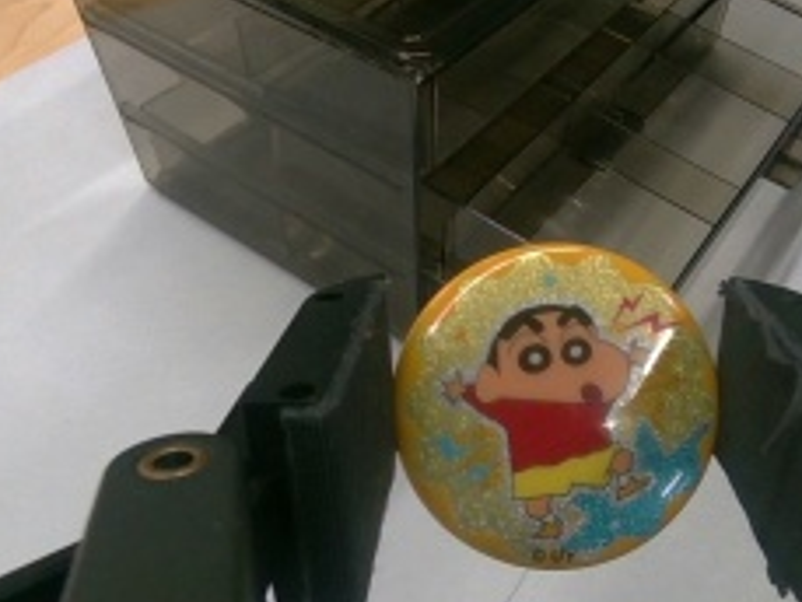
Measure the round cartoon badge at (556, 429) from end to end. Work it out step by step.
True size ≈ 3.9 cm
Opposite edges: (556, 246), (556, 565)
Apparent size = 565 − 246 = 319 px
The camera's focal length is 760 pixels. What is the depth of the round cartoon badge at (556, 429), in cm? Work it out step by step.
Depth = focal length × true size / apparent size = 760 × 3.9 / 319 = 9.3 cm
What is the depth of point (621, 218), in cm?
29.3
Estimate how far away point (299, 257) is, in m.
0.259
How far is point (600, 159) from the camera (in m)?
0.309
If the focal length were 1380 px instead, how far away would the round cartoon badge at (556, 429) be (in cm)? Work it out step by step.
Depth = focal length × true size / apparent size = 1380 × 3.9 / 319 = 16.9 cm
